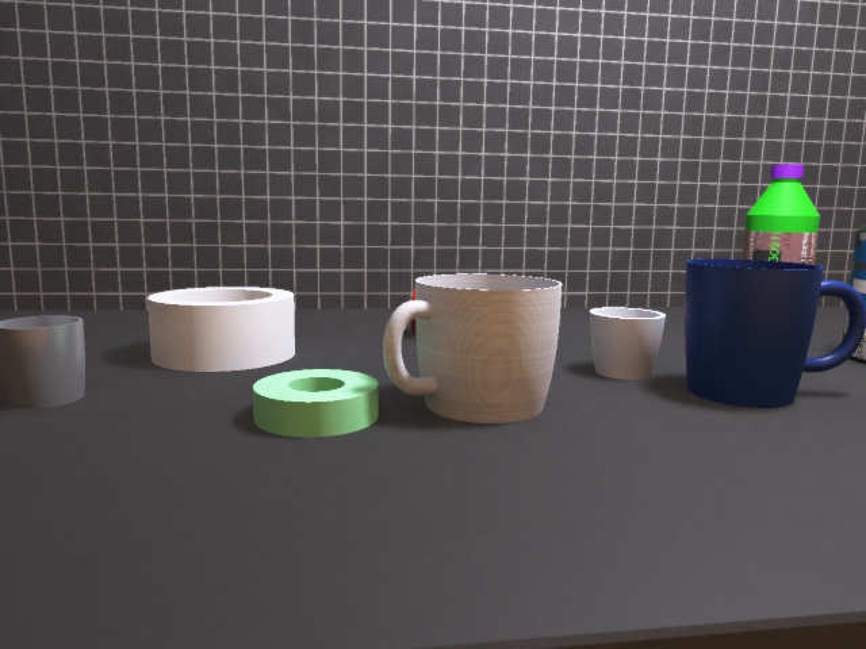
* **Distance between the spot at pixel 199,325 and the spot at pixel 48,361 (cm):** 10.6
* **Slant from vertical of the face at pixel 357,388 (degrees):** 89
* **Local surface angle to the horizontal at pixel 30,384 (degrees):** 86
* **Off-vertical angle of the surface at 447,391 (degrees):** 10
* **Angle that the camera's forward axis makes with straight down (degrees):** 80
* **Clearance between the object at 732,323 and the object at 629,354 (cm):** 1.7
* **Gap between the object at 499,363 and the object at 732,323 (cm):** 9.4
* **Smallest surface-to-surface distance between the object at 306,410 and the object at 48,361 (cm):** 11.4
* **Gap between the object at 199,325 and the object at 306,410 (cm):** 9.2
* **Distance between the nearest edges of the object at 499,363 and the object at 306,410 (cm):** 1.0
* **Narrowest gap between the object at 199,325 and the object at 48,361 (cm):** 6.7
